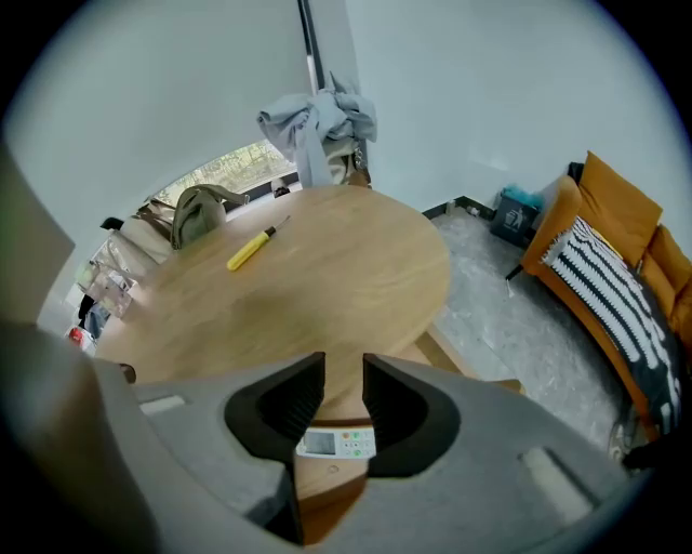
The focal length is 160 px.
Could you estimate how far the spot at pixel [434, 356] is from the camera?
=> 0.195 metres
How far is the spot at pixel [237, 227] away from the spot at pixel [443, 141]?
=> 1.045 metres
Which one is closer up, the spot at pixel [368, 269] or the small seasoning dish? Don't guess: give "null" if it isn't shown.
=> null
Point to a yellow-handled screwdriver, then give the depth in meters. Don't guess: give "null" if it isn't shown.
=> [251, 251], 0.273 metres
